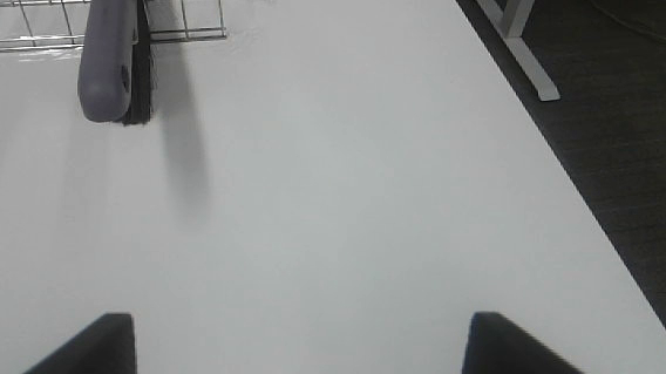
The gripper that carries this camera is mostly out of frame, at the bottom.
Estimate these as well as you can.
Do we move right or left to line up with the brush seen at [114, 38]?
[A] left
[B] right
[A]
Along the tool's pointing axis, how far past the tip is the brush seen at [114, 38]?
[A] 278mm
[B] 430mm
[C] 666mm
[A]
